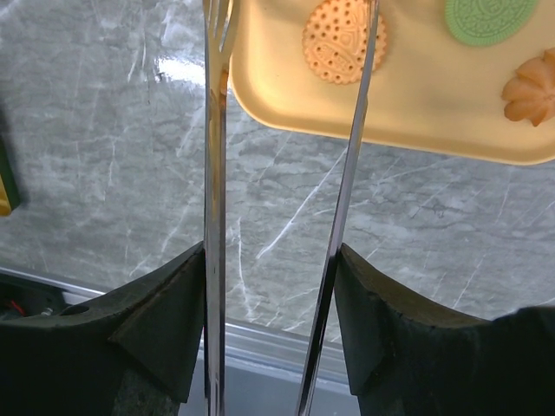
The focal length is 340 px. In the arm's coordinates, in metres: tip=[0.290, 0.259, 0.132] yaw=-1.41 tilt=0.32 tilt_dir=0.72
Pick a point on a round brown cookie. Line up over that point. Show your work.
Round brown cookie: at (334, 34)
Going straight down, the gripper lands at: (307, 139)
Gap right in the picture ≈ 0.016 m
Gap up in the picture ≈ 0.071 m
Picture right, in the arm's axes = (cos(yaw), sin(yaw)) = (cos(-1.41), sin(-1.41)) = (0.160, -0.987)
Picture up, in the arm's axes = (-sin(yaw), cos(yaw)) = (0.987, 0.160)
Move = gap right × picture right + gap up × picture up = 0.016 × (0.160, -0.987) + 0.071 × (0.987, 0.160) = (0.073, -0.004) m
New position = tip + move = (0.290, 0.259) + (0.073, -0.004) = (0.363, 0.255) m
Length of the move = √(0.073² + (-0.004)²) = 0.073 m
Lined up before moving (within 0.02 m)? 0.073 ≥ 0.02, so no
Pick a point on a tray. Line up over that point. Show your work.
Tray: at (436, 101)
Going straight down, the gripper lands at: (307, 139)
Gap right in the picture ≈ 0.081 m
Gap up in the picture ≈ 0.032 m
Picture right, in the arm's axes = (cos(yaw), sin(yaw)) = (cos(-1.41), sin(-1.41)) = (0.160, -0.987)
Picture up, in the arm's axes = (-sin(yaw), cos(yaw)) = (0.987, 0.160)
Move = gap right × picture right + gap up × picture up = 0.081 × (0.160, -0.987) + 0.032 × (0.987, 0.160) = (0.045, -0.075) m
New position = tip + move = (0.290, 0.259) + (0.045, -0.075) = (0.335, 0.184) m
Length of the move = √(0.045² + (-0.075)²) = 0.087 m
Lined up before moving (within 0.02 m)? 0.087 ≥ 0.02, so no
